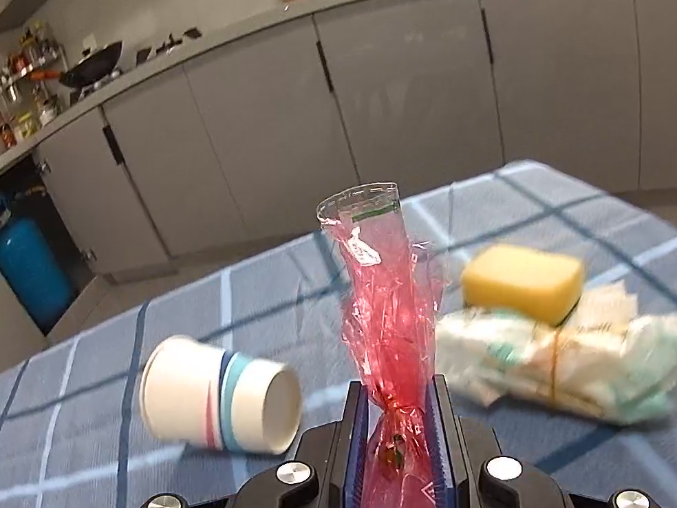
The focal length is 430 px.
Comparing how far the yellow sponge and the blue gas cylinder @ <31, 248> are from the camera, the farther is the blue gas cylinder.
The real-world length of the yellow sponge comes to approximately 73 millimetres.
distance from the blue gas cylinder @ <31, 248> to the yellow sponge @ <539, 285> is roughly 1878 millimetres
